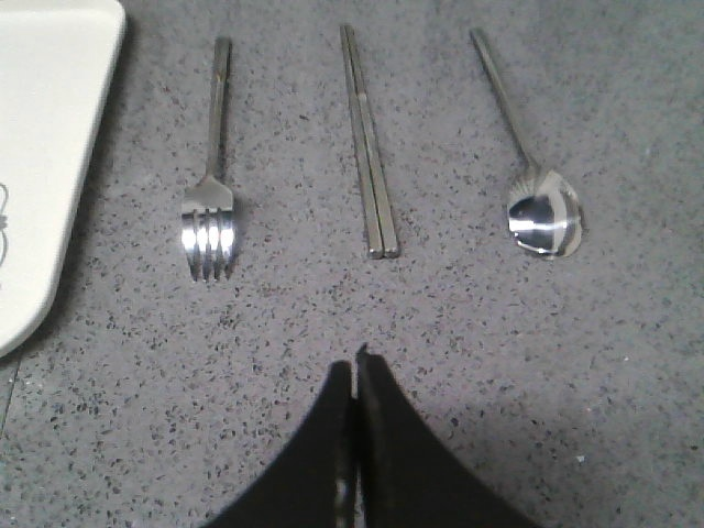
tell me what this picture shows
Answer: a metal fork, a pair of chopsticks and a spoon are laid out in a row on a speckled grey surface, with part of a white tray or dish at the left and a dark gripper at the bottom.
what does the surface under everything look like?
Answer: it's a grey, speckled surface that looks like stone.
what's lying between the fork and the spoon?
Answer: a pair of metal chopsticks is lying between them.
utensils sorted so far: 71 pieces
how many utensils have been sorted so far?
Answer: 71 pieces have been sorted so far.
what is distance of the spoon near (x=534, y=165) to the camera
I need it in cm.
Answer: around 28.4 cm
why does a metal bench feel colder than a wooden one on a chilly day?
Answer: metal conducts heat away from your skin faster than wood does.
